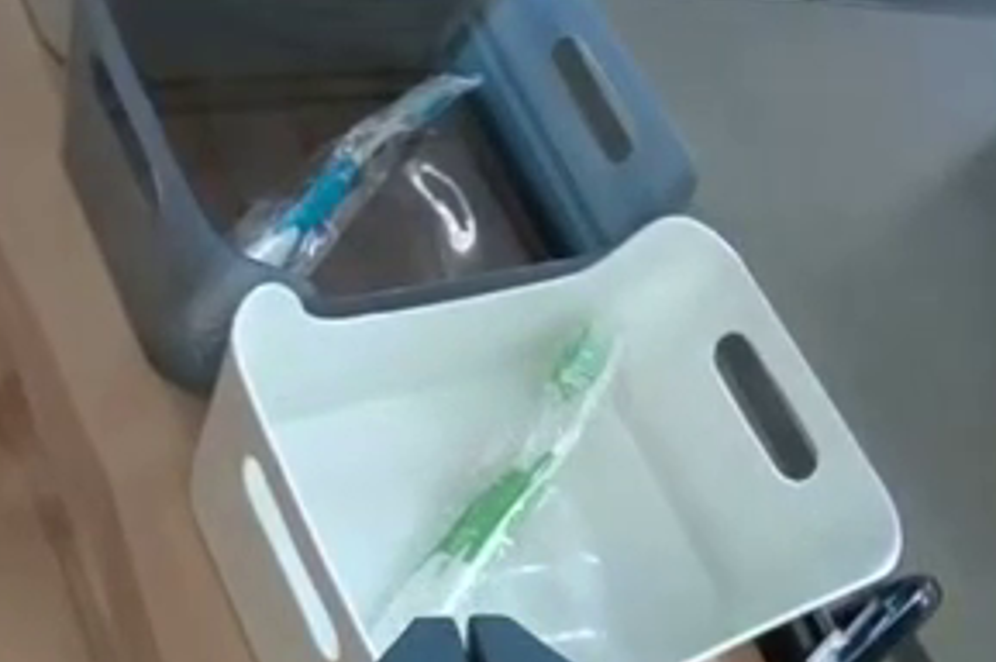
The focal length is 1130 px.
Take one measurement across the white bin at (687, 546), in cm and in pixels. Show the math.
True size ≈ 21.1 cm
Edge pixels: (205, 533), (844, 424)
Size in pixels = √((844 − 205)² + (533 − 424)²) = 648 px
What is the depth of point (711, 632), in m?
0.404
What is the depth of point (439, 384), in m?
0.401
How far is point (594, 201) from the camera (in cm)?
43.7
